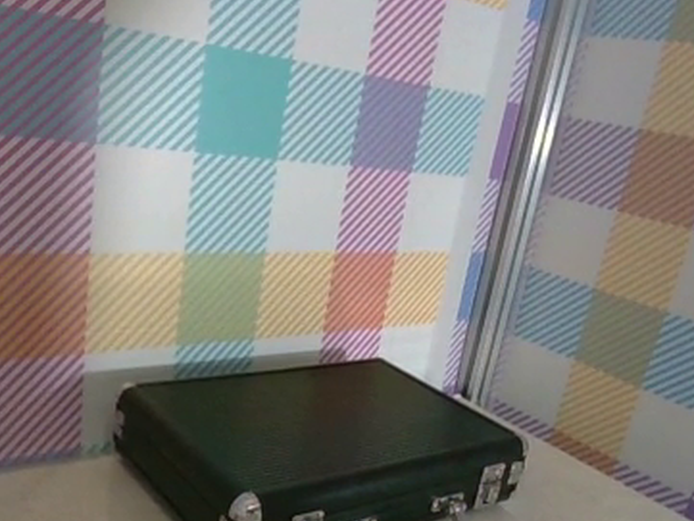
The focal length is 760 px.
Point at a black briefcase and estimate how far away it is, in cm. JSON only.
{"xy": [281, 464], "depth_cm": 53.5}
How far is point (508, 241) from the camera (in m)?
0.91
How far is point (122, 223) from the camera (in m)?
0.62
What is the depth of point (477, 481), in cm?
62.1
